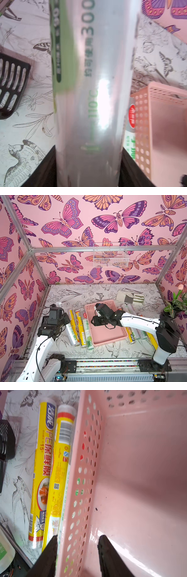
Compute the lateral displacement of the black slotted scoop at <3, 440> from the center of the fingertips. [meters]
Left by 0.231 m

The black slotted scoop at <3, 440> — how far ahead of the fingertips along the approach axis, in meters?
About 0.272 m

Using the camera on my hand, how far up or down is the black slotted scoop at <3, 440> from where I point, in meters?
Up by 0.051 m

